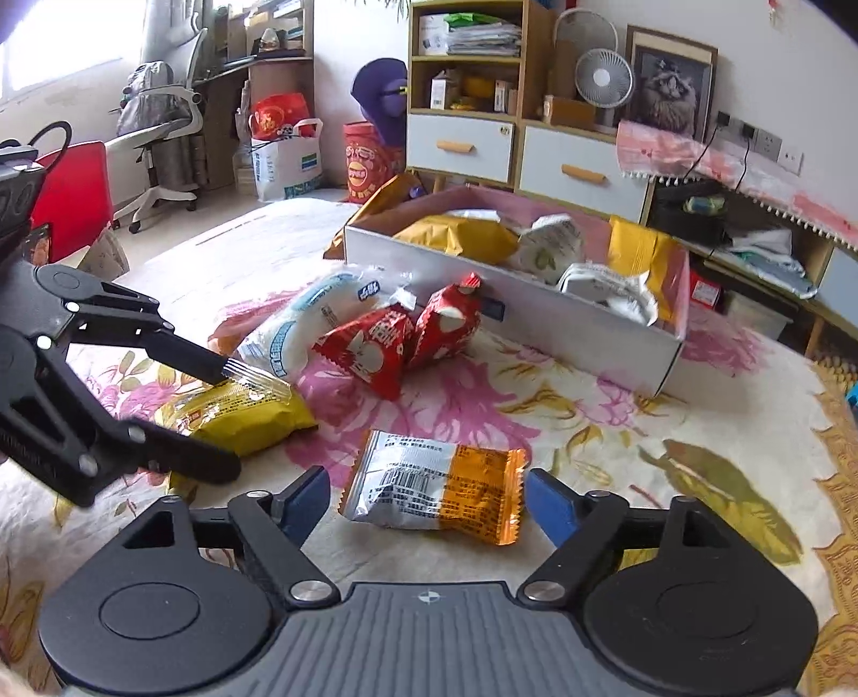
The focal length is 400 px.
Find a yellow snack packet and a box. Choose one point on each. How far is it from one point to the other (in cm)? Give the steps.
Yellow snack packet: at (409, 482), depth ≈ 14.2 cm
Box: at (567, 327), depth ≈ 22.8 cm
Difference across the image ≈ 11.2 cm
Depth difference = 22.8 - 14.2 = 8.6 cm
Distance = √(difference across the image² + depth difference²) = √(11.2² + 8.6²) = 14.1 cm
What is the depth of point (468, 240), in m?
0.287
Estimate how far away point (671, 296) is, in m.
0.274
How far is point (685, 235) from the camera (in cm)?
83.6
